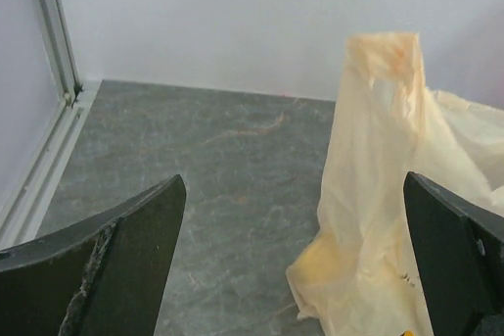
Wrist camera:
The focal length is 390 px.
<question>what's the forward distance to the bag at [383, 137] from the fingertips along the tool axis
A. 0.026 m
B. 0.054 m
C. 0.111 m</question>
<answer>C.</answer>
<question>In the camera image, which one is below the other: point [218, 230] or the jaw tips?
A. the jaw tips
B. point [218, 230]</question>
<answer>B.</answer>
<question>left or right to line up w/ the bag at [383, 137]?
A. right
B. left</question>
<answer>A.</answer>
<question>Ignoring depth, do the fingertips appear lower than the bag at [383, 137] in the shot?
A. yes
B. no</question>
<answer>A.</answer>
